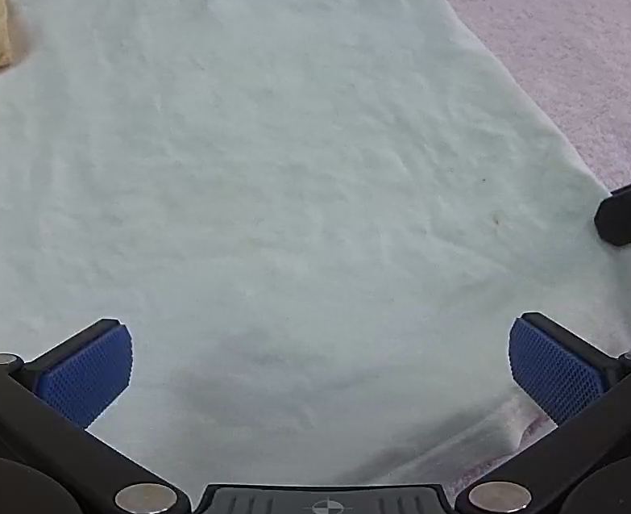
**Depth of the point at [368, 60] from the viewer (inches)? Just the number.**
8.6

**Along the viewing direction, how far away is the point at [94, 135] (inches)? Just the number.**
7.9

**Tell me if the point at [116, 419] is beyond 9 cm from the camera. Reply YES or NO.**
YES.

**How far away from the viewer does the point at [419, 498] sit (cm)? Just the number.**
6.4

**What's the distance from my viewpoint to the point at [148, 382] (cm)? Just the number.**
18.0

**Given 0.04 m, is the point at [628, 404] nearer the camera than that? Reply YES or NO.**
NO.

